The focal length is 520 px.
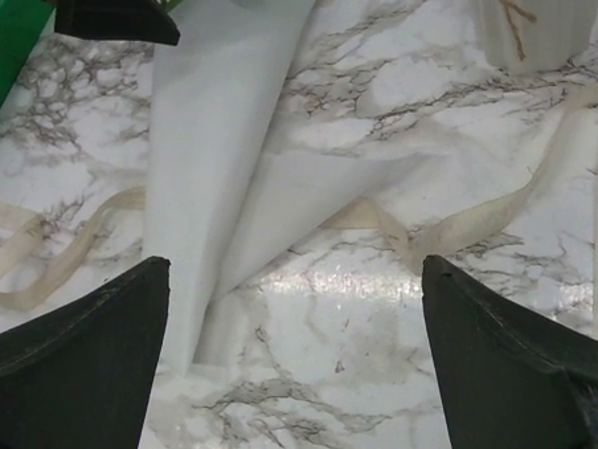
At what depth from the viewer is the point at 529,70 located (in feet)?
1.184

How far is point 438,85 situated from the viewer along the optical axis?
39.8cm

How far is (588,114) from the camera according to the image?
0.345 meters

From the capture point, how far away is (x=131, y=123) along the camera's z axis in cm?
52.7

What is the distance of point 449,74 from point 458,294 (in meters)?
0.326

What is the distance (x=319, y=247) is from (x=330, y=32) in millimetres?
194

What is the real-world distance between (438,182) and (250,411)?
0.221 metres

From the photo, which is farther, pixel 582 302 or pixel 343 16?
pixel 343 16

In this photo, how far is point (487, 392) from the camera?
0.093 meters

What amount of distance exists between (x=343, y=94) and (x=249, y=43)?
0.088 meters

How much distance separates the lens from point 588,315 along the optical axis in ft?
1.040

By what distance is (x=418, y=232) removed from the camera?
37.5 centimetres

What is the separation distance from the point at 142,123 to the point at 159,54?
9.0 cm

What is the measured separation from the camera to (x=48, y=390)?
0.084 metres

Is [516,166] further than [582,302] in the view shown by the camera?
Yes

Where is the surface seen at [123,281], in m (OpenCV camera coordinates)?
(-0.041, 0.013, 0.123)

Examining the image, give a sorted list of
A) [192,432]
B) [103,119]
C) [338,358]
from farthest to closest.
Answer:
[103,119]
[192,432]
[338,358]

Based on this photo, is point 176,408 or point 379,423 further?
point 176,408

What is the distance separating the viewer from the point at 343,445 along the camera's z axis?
361 millimetres

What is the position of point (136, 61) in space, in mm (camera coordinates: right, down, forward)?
(-173, -174, 550)

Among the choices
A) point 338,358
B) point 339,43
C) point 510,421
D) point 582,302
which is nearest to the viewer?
point 510,421

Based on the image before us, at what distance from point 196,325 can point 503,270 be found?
224 millimetres

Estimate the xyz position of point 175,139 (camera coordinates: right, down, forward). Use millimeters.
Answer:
(-101, -69, 425)
